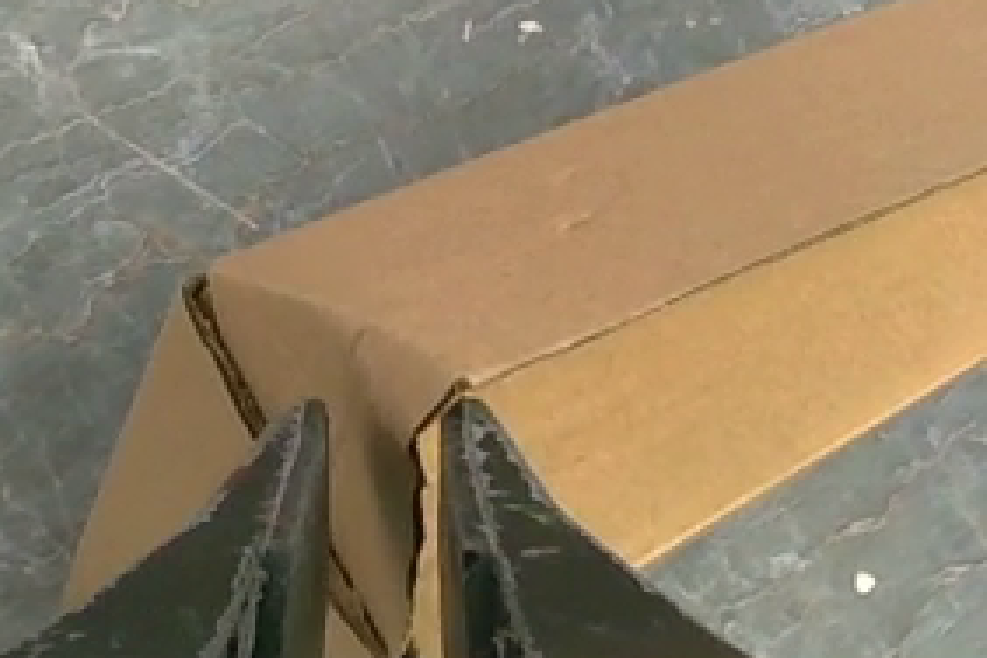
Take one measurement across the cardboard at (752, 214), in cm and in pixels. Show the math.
Physical size: about 6.0 cm
Endpoints: (681, 86), (869, 426)
Size in pixels = sqrt((869 - 681)^2 + (426 - 86)^2) = 389 px
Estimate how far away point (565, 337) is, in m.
0.155
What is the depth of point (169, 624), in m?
0.087
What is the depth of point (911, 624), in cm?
42.0
